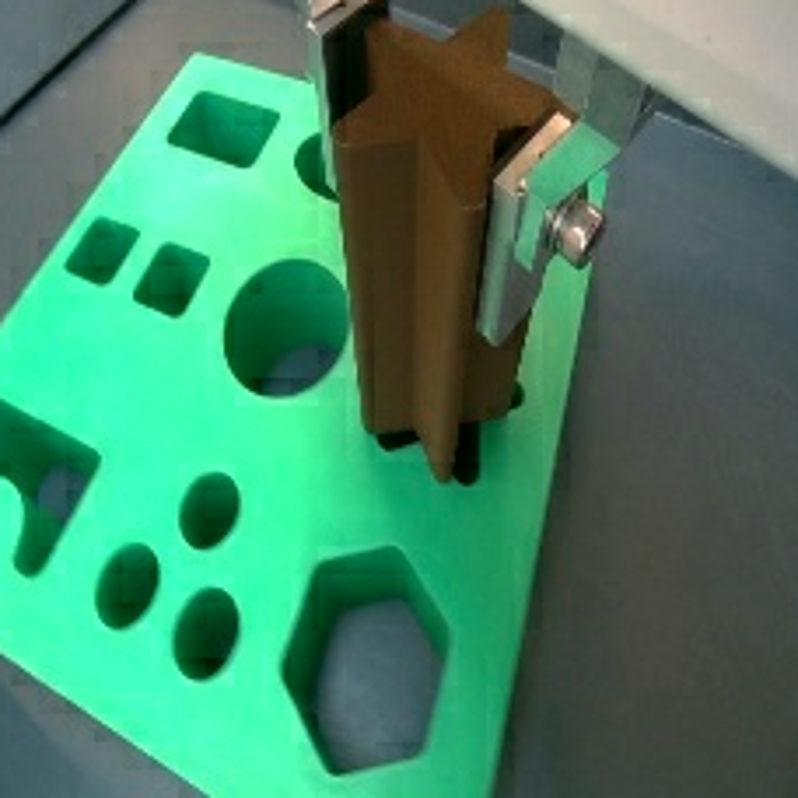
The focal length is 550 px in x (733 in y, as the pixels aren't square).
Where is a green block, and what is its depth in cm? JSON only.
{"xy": [190, 572], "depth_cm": 18.4}
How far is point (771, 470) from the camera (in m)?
0.242
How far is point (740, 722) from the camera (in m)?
0.201
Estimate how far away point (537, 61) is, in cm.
36.7
